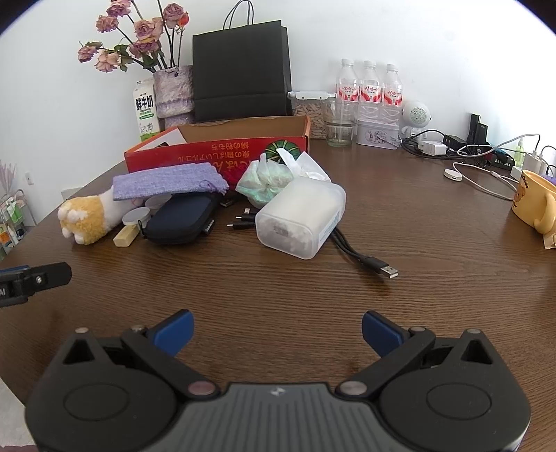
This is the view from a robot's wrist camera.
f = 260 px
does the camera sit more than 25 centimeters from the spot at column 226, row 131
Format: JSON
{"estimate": true}
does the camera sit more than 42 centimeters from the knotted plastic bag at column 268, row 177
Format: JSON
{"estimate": false}
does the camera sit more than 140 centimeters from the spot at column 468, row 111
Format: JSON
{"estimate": false}
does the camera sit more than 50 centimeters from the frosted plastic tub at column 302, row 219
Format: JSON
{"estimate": false}
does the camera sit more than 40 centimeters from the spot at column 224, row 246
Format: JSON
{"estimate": false}
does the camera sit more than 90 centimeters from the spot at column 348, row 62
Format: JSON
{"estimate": false}
